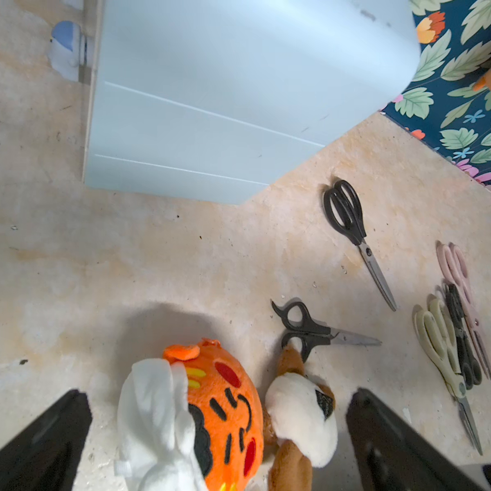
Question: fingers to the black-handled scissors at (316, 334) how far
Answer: approx. 20.4 centimeters

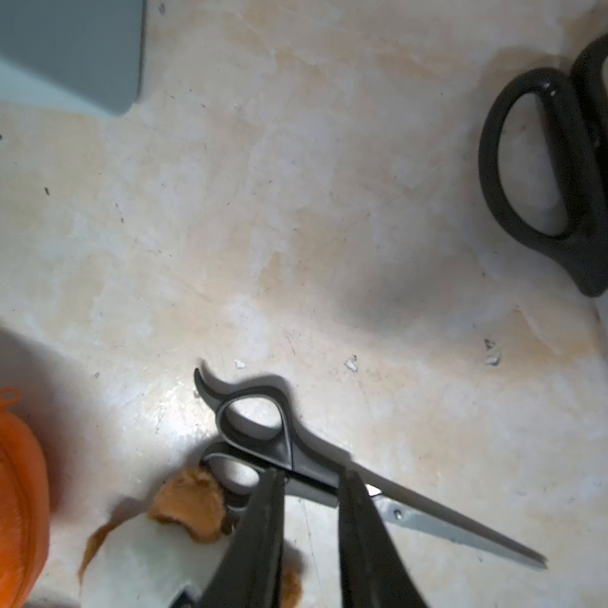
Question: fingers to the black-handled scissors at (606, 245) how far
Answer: approx. 12.9 centimeters

